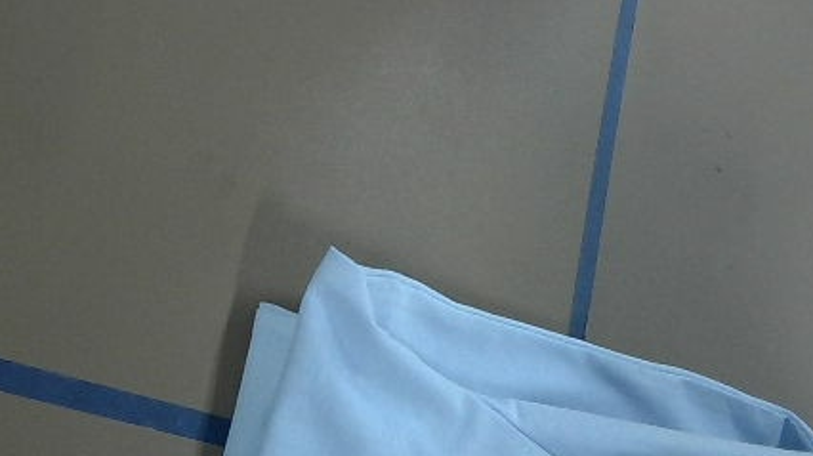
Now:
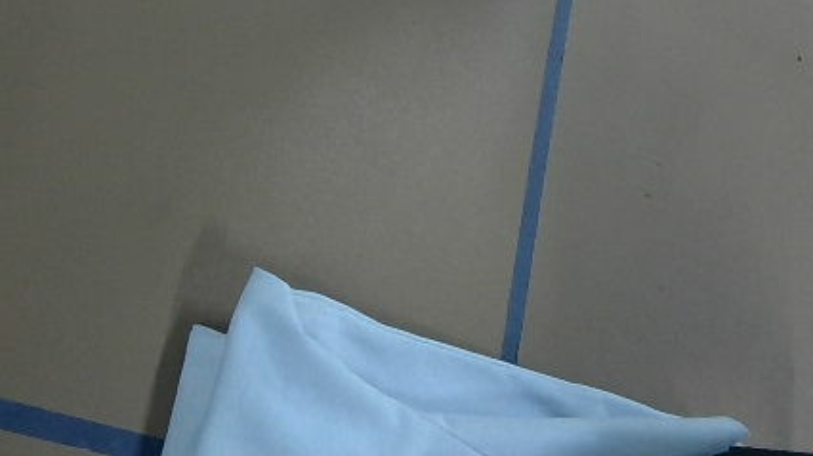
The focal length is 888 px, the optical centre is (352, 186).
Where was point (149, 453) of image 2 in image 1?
[215, 434]
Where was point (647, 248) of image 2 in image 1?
[719, 225]
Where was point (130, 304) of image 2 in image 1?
[195, 281]
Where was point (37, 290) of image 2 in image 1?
[101, 266]
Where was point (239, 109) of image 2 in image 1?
[304, 79]
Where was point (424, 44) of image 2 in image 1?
[492, 11]
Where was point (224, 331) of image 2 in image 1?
[295, 310]
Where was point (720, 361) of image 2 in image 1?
[791, 342]
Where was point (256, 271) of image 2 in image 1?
[331, 252]
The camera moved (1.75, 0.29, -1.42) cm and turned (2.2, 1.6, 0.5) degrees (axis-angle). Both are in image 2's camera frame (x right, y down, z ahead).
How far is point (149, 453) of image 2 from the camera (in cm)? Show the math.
In image 1: (215, 434)
Lens distortion: small
Corrected for the turn = (215, 434) rotated by (-2.2, -1.6, -0.5) degrees = (190, 474)
Shift in x = 190 − 149 = 41 px
Pixels from centre = 190 − 352 = -162 px
Depth = (focal length × move right − pixels from centre × move ahead) / shift = (888 × 1.75 − (-162) × (-1.42)) / 41 = (1554 − 230.04) / 41 = 1323.96 / 41 = 32.3 cm
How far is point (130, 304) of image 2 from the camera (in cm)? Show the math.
In image 1: (195, 281)
Lens distortion: small
Corrected for the turn = (195, 281) rotated by (-2.2, -1.6, -0.5) degrees = (169, 318)
Shift in x = 169 − 130 = 39 px
Pixels from centre = 169 − 352 = -183 px
Depth = (focal length × move right − pixels from centre × move ahead) / shift = (888 × 1.75 − (-183) × (-1.42)) / 39 = (1554 − 259.86) / 39 = 1294.14 / 39 = 33.2 cm
